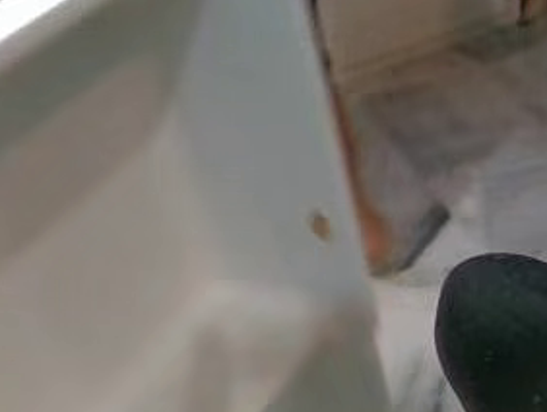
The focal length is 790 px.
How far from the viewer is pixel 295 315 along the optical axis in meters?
0.406

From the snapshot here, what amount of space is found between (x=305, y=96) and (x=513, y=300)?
0.814 feet

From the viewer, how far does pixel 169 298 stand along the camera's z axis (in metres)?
0.400

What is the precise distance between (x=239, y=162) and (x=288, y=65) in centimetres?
5.9

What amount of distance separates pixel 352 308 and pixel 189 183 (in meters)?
0.100

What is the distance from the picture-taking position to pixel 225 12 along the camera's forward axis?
0.325 meters

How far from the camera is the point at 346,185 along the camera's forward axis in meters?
0.357

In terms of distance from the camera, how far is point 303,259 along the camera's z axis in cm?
38.8

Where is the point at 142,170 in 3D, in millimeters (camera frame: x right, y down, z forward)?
(-63, -17, 379)

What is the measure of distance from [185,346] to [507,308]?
314mm

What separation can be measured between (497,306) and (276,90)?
25.2 cm

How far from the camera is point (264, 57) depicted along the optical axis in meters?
0.331

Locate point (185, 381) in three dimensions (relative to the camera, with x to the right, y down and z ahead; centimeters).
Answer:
(-4.3, 8.6, 38.1)

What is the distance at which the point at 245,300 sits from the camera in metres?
0.414

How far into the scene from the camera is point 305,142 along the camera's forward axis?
1.143 ft

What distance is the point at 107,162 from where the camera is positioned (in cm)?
36.3

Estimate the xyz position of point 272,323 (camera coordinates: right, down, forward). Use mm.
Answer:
(-1, 60, 406)
